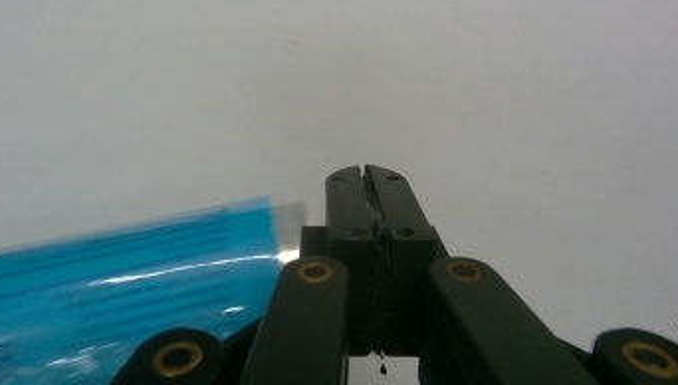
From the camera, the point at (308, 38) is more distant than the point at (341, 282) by 16 centimetres.
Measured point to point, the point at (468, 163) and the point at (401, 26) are 9 centimetres apart.
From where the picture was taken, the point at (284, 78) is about 21 centimetres away.
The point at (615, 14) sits 24 centimetres from the camera.
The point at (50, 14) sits 23 centimetres from the camera.
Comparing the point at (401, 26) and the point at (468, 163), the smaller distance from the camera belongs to the point at (468, 163).
